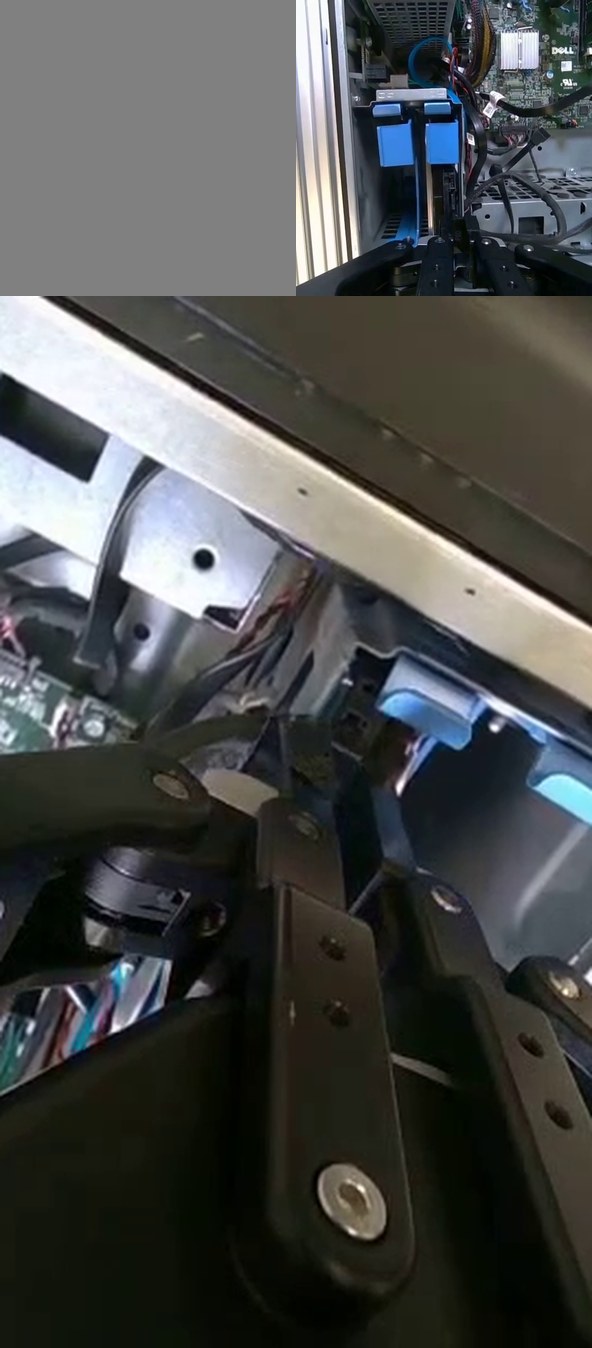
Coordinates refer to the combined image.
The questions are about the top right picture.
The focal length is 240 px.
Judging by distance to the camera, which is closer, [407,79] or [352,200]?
[352,200]

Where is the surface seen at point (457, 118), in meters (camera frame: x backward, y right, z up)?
(-0.158, 0.008, 0.019)

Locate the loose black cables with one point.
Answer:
(530, 186)

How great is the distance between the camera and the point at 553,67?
0.954 ft

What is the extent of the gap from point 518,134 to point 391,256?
9.01 inches

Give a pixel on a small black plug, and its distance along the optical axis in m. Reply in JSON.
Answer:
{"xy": [459, 224], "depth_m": 0.157}

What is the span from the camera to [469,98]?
0.707 feet

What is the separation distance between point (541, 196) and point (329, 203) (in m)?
0.254

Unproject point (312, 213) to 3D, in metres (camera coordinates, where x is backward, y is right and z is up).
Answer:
(-0.310, -0.171, -0.086)

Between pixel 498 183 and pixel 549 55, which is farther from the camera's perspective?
pixel 549 55

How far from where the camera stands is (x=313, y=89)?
0.976ft

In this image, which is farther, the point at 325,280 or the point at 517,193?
the point at 517,193

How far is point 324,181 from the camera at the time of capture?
30.8cm

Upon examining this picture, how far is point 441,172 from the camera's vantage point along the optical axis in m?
0.162

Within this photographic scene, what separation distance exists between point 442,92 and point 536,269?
0.107 meters

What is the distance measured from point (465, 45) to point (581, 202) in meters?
0.196

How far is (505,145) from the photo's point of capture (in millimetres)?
294

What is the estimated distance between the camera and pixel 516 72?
0.946 ft

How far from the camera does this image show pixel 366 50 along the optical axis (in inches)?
6.51
